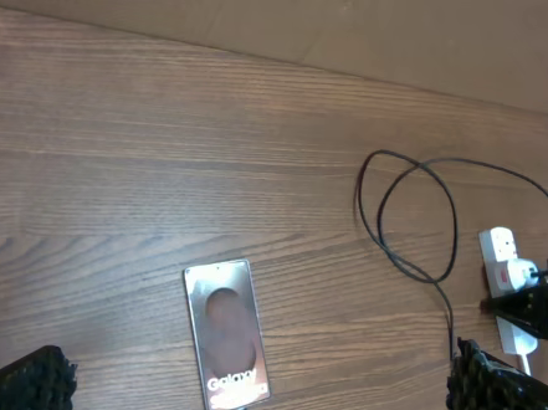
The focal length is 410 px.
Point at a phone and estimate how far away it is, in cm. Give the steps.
Location: (224, 314)
Edges: (215, 264), (239, 407)
Size in pixels = √((239 - 215)² + (407 - 264)²) = 145 px
True size ≈ 16.1 cm
Distance from the camera = focal length × true size / size in pixels = 410 × 16.1 / 145 = 45.5 cm
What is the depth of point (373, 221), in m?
0.597
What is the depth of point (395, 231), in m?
0.611
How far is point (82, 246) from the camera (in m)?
0.418
